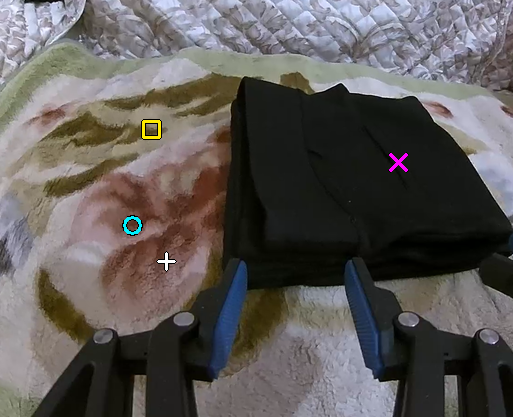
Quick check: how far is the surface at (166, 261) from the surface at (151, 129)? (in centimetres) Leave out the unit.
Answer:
14.0
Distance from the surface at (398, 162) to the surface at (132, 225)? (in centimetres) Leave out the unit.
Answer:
20.9
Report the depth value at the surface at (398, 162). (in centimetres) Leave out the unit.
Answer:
19.3
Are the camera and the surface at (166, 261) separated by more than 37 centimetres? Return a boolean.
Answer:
False
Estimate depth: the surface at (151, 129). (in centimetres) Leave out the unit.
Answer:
25.4
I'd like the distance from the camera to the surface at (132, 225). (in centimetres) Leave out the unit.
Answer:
20.3
